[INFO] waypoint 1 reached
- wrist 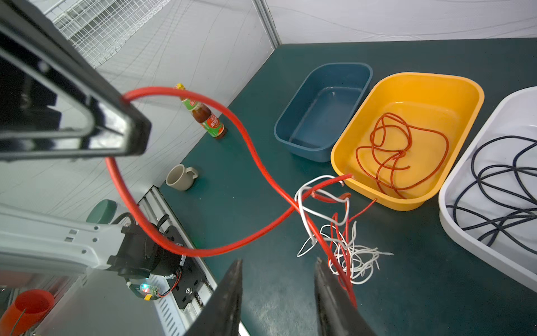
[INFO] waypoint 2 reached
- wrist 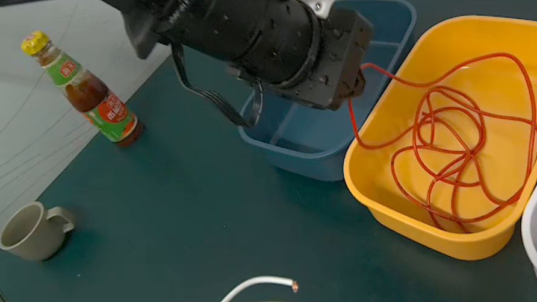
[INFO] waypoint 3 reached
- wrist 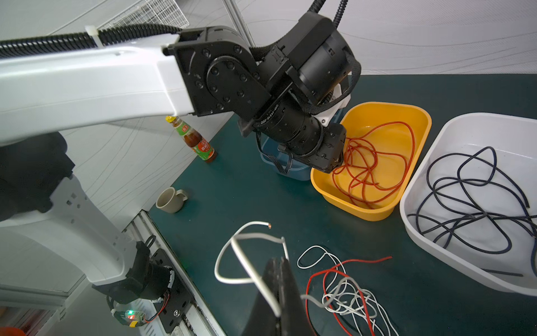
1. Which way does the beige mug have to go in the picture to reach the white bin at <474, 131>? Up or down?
up
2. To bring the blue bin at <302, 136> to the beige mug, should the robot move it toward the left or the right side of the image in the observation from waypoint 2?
left
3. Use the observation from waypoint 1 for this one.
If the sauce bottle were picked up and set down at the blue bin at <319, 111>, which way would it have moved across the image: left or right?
right
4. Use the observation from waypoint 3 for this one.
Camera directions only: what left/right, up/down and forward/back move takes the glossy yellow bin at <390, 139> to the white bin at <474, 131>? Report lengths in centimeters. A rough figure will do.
right by 9 cm / up by 0 cm / back by 10 cm
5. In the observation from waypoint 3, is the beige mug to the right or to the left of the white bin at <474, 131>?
left
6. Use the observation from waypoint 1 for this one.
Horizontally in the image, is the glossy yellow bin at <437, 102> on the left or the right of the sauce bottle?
right
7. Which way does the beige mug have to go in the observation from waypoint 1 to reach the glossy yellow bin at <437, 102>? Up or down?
up
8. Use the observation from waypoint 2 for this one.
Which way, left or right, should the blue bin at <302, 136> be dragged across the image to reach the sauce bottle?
left
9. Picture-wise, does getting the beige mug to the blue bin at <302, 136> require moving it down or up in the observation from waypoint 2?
up
